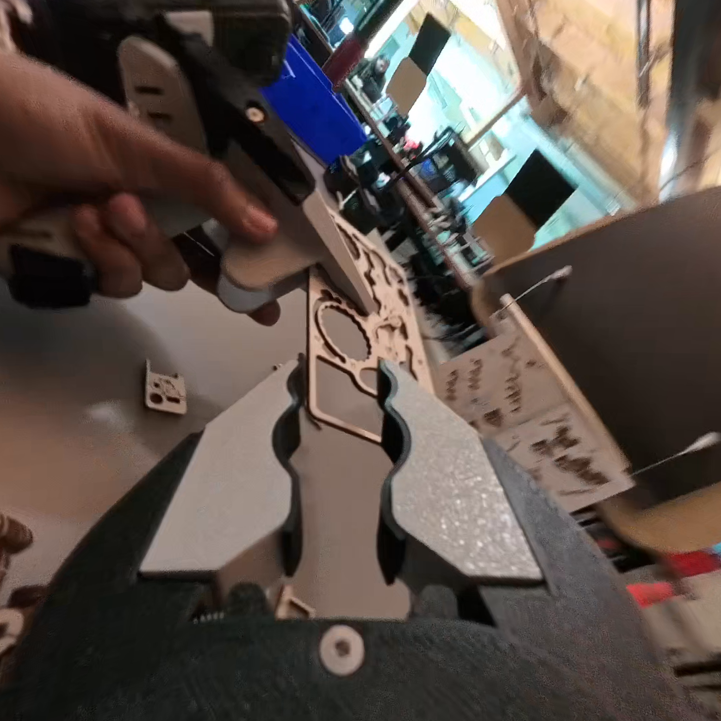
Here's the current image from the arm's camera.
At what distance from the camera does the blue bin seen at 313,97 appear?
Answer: 30.6 in, roughly.
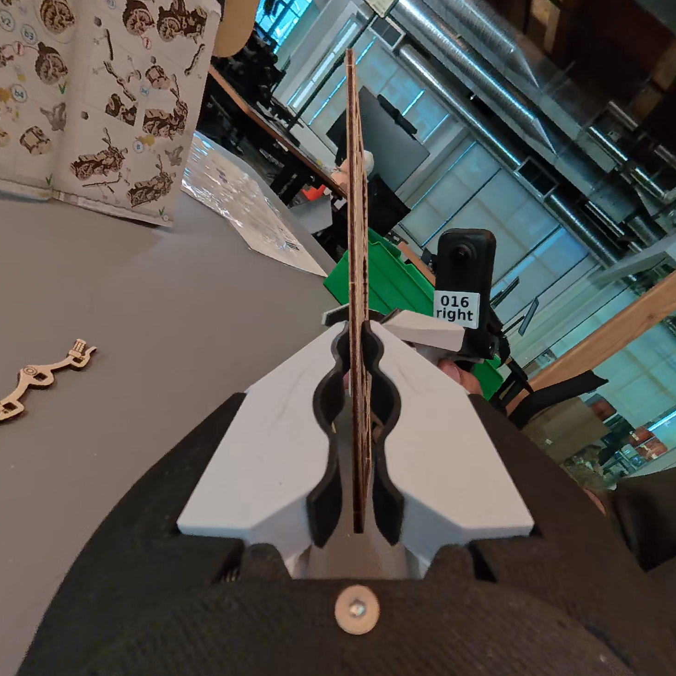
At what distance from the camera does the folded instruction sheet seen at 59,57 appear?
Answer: 8.8 in, roughly.
